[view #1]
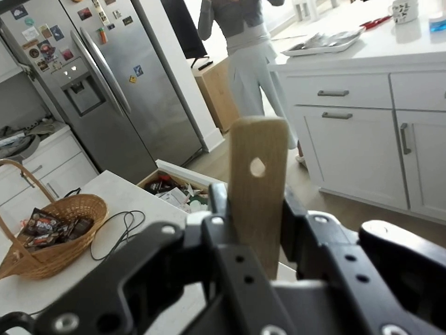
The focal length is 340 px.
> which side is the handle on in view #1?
right
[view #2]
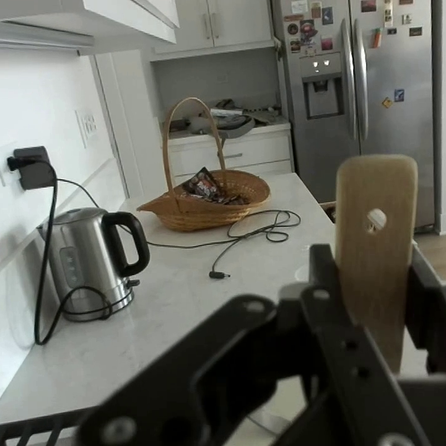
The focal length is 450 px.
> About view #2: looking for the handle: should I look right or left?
left
